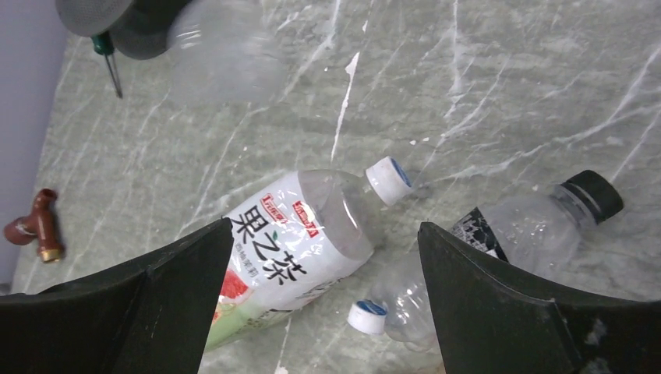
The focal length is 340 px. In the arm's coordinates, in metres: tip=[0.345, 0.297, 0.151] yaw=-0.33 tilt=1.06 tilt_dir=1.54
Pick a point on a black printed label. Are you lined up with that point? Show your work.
Black printed label: pixel (471, 229)
Going straight down, the gripper lands at: (409, 227)
Offset right in the image: about 0.051 m
Offset up in the image: about -0.001 m
Image right, in the arm's axes = (cos(yaw), sin(yaw)) = (cos(-0.33), sin(-0.33)) = (0.946, -0.324)
Image up, in the arm's axes = (-sin(yaw), cos(yaw)) = (0.324, 0.946)
Move = offset right * image right + offset up * image up = 0.051 * (0.946, -0.324) + (-0.001) * (0.324, 0.946) = (0.048, -0.017) m
New position = tip + move = (0.345, 0.297) + (0.048, -0.017) = (0.393, 0.280) m
Length of the move = sqrt(0.048^2 + (-0.017)^2) = 0.051 m
Lined up (within 0.02 m)? 0.051 >= 0.02, so no
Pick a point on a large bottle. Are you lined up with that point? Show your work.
Large bottle: pixel (526, 229)
Going straight down, the gripper lands at: (409, 227)
Offset right in the image: about 0.081 m
Offset up in the image: about -0.001 m
Image right, in the arm's axes = (cos(yaw), sin(yaw)) = (cos(-0.33), sin(-0.33)) = (0.946, -0.324)
Image up, in the arm's axes = (-sin(yaw), cos(yaw)) = (0.324, 0.946)
Move = offset right * image right + offset up * image up = 0.081 * (0.946, -0.324) + (-0.001) * (0.324, 0.946) = (0.076, -0.027) m
New position = tip + move = (0.345, 0.297) + (0.076, -0.027) = (0.421, 0.270) m
Length of the move = sqrt(0.076^2 + (-0.027)^2) = 0.081 m
Lined up (within 0.02 m)? 0.081 >= 0.02, so no
